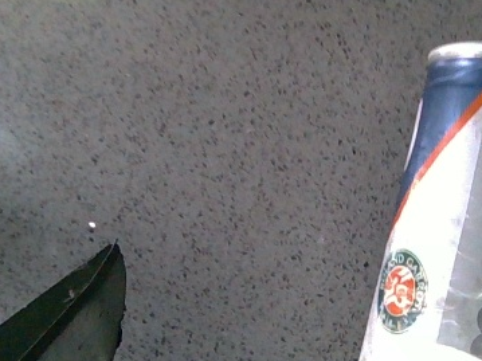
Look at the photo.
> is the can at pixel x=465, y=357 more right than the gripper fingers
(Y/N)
Y
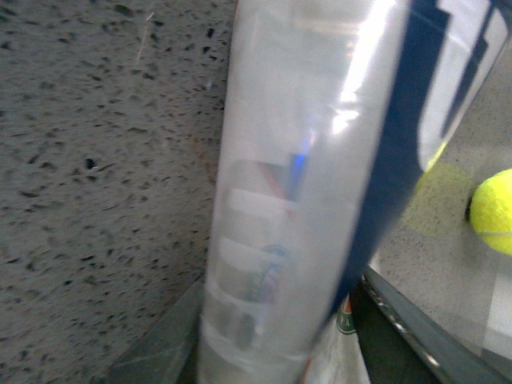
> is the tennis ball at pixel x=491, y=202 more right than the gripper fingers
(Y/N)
Y
